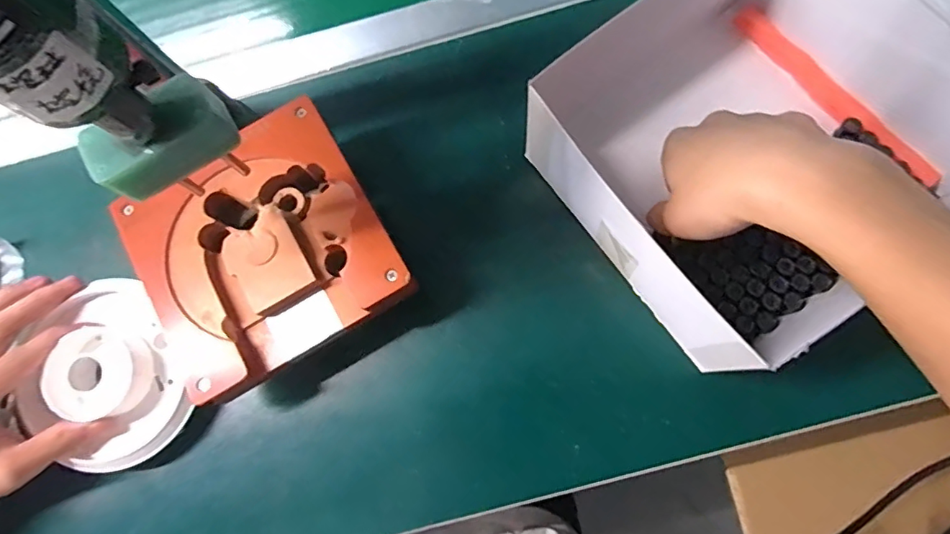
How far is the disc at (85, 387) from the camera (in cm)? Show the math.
Edges: (102, 278), (101, 474)
Physical span ≈ 13.2 cm
Span in the image = sqrt((102 - 101)^2 + (474 - 278)^2) = 196 px
Focal length ≈ 510 px
Depth = focal length * physical span / span in the image = 510 * 13.2 / 196 = 34.3 cm
